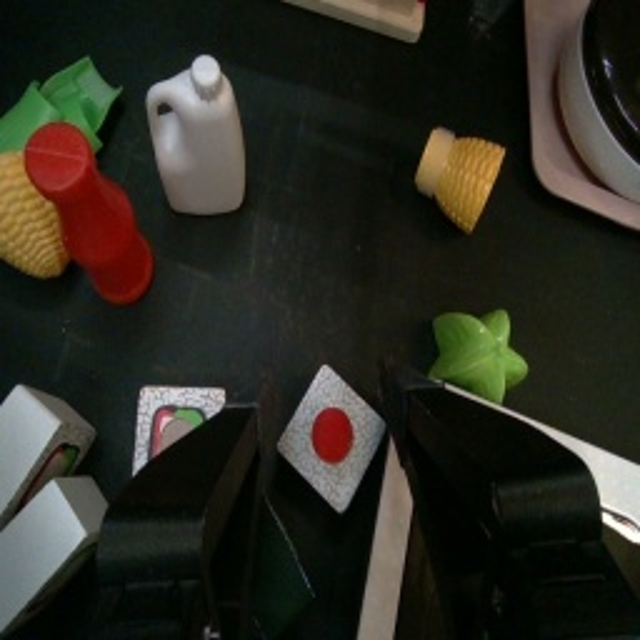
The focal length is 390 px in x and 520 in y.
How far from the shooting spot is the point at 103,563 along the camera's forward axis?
0.068 metres

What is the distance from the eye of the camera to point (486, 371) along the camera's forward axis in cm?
17.2

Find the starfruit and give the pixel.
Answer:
[483, 353]

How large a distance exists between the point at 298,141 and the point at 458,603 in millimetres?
184

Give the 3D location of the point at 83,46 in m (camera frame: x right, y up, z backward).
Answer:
(-0.131, 0.115, -0.215)

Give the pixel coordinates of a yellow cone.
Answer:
(461,176)

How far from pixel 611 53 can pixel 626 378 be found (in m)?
0.130

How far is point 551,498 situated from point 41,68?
26.9 cm

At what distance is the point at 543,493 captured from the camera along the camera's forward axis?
72 mm

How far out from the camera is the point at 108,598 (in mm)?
68

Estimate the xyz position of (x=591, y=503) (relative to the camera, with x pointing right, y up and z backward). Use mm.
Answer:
(50, -25, -72)

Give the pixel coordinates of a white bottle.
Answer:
(201, 138)

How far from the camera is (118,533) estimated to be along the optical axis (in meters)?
0.069

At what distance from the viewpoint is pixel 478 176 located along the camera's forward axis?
0.624 ft

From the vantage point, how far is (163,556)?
6.8 cm

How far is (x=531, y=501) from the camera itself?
7.2 centimetres
